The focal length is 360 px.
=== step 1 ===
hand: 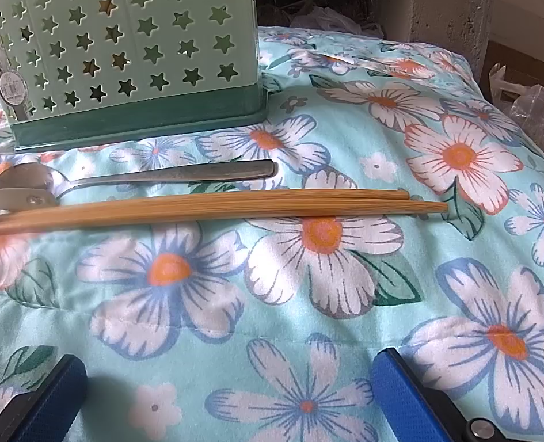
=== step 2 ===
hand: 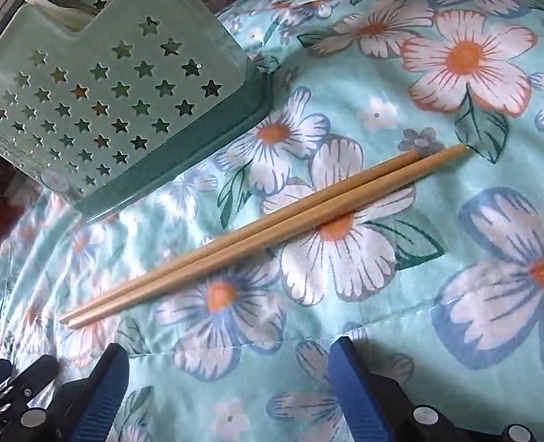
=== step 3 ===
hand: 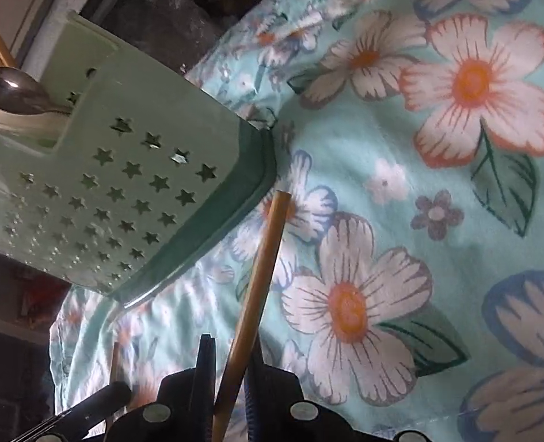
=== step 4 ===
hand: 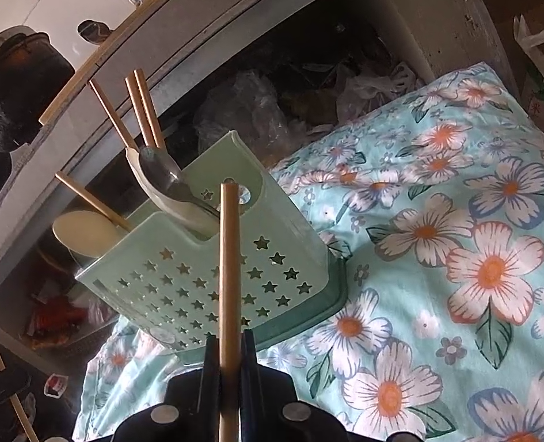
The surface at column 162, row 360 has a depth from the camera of 340 mm.
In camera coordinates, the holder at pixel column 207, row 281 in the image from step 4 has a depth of 244 mm.
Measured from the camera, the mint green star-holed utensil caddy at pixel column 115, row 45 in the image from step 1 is 159 mm away.
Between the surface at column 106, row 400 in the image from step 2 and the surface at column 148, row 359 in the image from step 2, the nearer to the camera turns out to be the surface at column 106, row 400 in the image from step 2.
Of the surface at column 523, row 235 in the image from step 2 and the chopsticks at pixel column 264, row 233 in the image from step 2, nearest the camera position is the surface at column 523, row 235 in the image from step 2.
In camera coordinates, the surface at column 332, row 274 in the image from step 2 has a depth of 125 mm.
